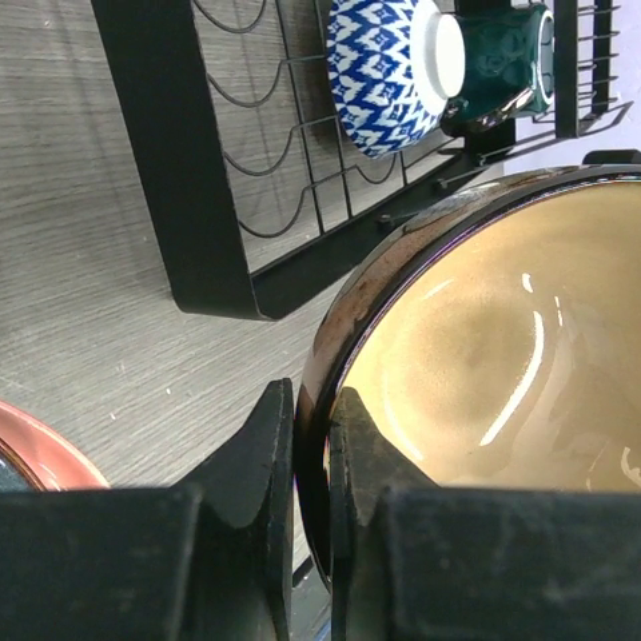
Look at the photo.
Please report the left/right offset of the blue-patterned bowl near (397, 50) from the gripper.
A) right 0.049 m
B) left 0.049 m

A

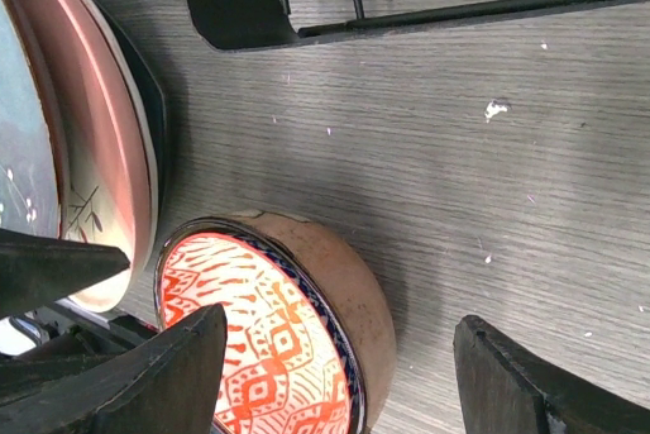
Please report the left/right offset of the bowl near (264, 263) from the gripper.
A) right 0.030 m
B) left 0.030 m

B

